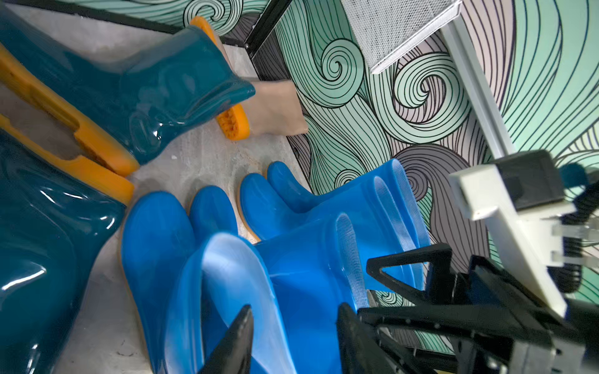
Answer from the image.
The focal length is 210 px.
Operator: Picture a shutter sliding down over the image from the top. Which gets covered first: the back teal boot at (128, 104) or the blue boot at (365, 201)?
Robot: the back teal boot
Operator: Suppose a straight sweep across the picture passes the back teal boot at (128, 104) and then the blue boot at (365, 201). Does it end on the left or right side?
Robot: right
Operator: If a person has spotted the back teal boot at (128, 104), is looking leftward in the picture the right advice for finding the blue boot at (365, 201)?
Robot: no
